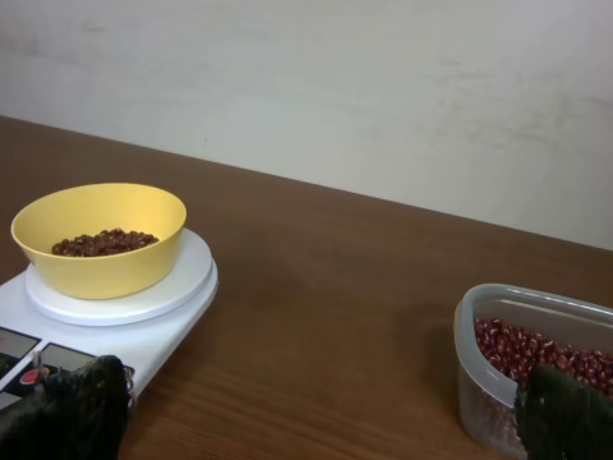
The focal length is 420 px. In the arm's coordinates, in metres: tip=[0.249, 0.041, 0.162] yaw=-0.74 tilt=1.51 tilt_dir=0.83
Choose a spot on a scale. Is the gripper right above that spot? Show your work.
Scale: pixel (0, 334)
Where the gripper would land: below the image
Gap right in the image ≈ -0.213 m
Gap up in the image ≈ 0.148 m
Image right, in the arm's axes = (cos(yaw), sin(yaw)) = (cos(-0.74), sin(-0.74)) = (0.738, -0.674)
Image up, in the arm's axes = (-sin(yaw), cos(yaw)) = (0.674, 0.738)
Move = gap right × image right + gap up × image up = -0.213 × (0.738, -0.674) + 0.148 × (0.674, 0.738) = (-0.057, 0.253) m
Target = tip + move = (0.249, 0.041) + (-0.057, 0.253) = (0.192, 0.294) m
Length of the move = √((-0.057)² + 0.253²) = 0.259 m
Lined up (within 0.02 m)? 0.259 ≥ 0.02, so no
